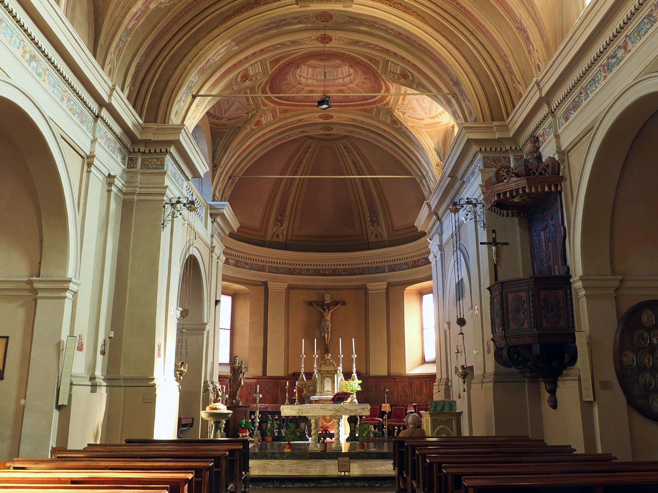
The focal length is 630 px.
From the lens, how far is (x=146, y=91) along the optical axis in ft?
36.7

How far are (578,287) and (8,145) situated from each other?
24.5 feet

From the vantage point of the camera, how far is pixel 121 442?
9.89 meters

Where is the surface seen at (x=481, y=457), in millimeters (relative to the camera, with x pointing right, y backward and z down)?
(1389, -5777, 1925)

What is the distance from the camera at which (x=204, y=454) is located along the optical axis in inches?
245

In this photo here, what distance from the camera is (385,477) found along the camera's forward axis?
9.40 meters

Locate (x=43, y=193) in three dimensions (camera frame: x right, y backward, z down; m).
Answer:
(-3.71, -8.22, -0.70)

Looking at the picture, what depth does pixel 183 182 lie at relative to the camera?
1228cm

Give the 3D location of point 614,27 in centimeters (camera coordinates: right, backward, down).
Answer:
(332, -729, -255)

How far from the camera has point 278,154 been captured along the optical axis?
19.7m

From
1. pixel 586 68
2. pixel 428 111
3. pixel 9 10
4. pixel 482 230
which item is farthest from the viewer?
pixel 428 111

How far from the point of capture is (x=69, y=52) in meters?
8.11

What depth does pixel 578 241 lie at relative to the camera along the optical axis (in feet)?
27.2

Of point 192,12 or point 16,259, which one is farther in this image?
point 192,12

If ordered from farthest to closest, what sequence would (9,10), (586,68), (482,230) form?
(482,230), (586,68), (9,10)

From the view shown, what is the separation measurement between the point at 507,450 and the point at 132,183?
7.49 meters

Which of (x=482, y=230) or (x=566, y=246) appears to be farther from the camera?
(x=482, y=230)

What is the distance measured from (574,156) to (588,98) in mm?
852

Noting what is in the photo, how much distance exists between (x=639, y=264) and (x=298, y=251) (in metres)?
13.6

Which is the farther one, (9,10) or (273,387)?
(273,387)

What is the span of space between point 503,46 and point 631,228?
4120mm

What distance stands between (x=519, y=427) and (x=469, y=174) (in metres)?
4.73

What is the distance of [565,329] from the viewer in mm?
8465
